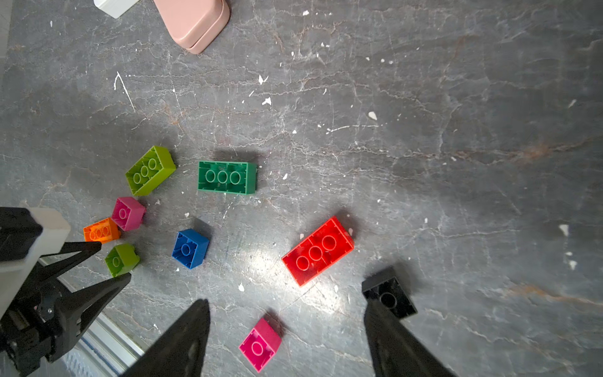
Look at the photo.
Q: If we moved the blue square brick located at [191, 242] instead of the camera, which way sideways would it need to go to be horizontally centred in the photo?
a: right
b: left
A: a
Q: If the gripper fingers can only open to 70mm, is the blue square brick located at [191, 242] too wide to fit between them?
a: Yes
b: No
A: b
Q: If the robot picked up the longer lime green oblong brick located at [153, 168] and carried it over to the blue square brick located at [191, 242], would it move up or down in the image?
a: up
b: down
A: b
